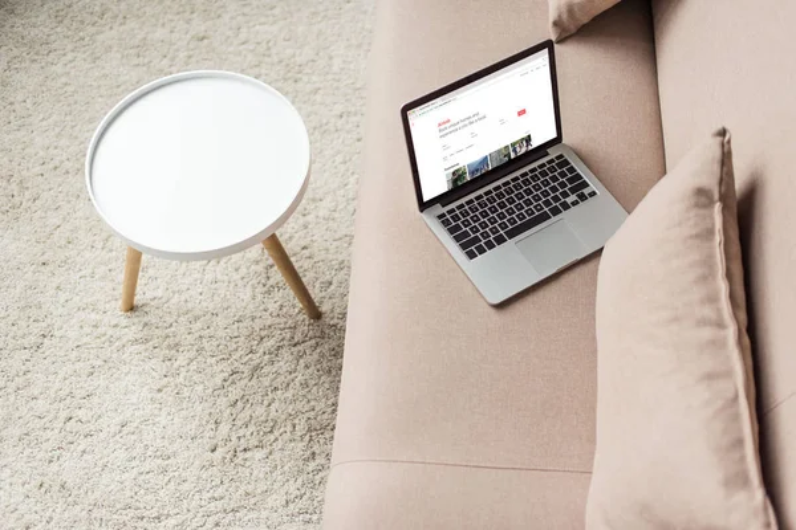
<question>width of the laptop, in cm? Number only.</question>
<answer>30</answer>
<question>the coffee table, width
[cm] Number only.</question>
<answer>44</answer>
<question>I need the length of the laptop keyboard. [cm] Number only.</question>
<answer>27</answer>
